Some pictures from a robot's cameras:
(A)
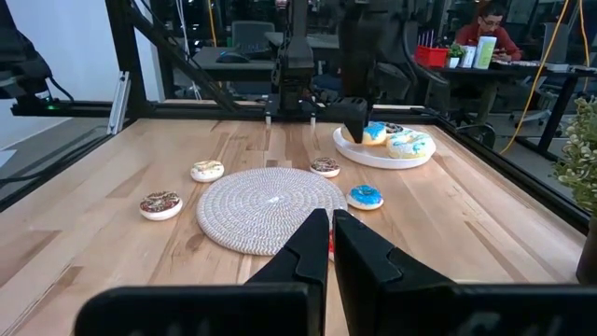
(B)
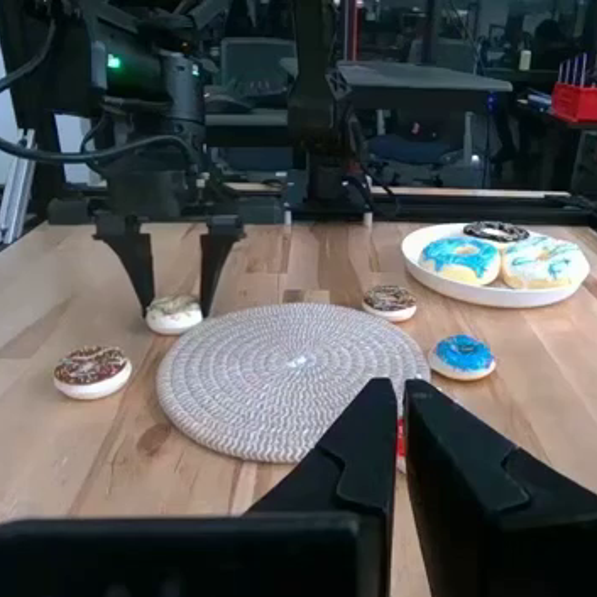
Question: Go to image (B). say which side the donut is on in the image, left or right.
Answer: Left.

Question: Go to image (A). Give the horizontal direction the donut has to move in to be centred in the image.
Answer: Right.

